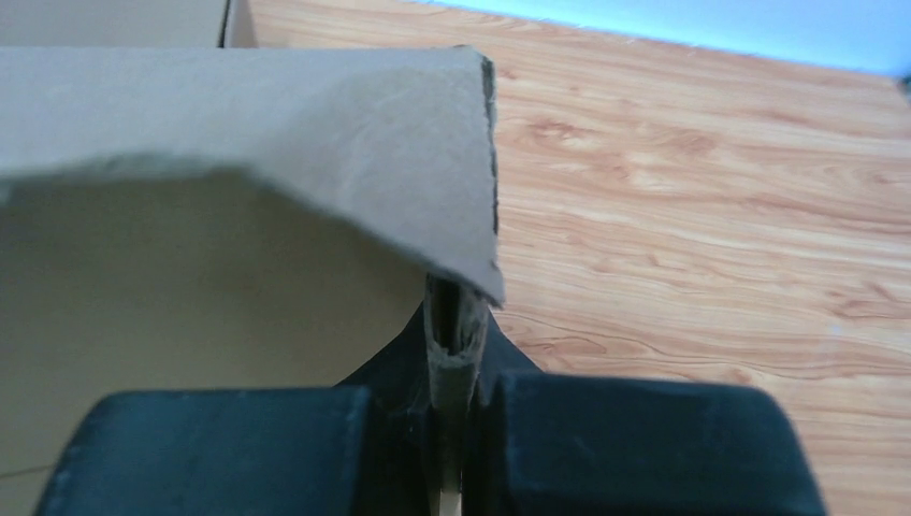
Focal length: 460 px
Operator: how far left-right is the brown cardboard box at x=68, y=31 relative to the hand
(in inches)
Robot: Around 8.2 in left.
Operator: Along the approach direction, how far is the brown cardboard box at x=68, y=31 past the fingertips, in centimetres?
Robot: Around 17.8 cm to go.
